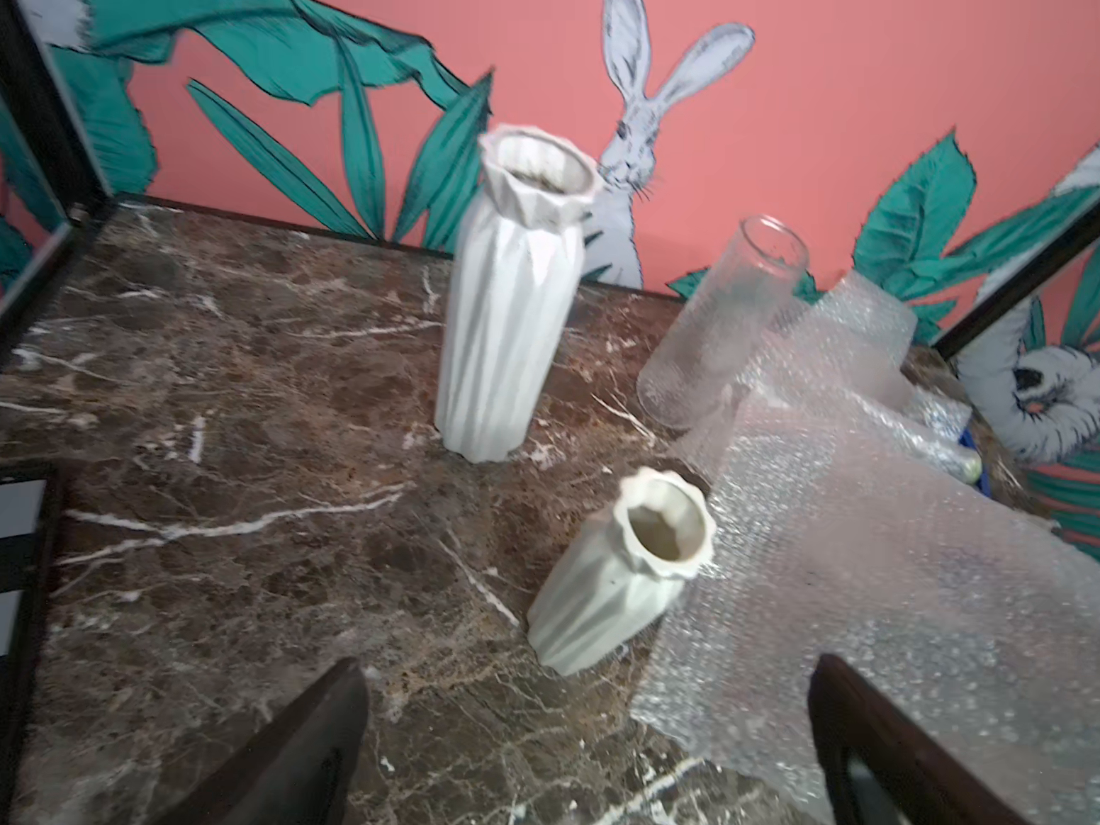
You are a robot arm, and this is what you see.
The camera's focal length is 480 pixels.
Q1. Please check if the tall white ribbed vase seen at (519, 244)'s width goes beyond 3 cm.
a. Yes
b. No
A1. a. Yes

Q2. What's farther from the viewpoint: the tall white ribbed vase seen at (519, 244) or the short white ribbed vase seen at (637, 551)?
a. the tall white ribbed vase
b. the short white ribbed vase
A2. a. the tall white ribbed vase

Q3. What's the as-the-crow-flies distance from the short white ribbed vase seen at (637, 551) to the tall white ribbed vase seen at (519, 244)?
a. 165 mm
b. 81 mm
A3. a. 165 mm

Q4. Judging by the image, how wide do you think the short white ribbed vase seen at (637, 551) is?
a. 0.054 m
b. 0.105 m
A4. a. 0.054 m

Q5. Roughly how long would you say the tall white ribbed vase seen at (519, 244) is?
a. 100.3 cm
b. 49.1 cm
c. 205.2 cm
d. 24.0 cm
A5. d. 24.0 cm

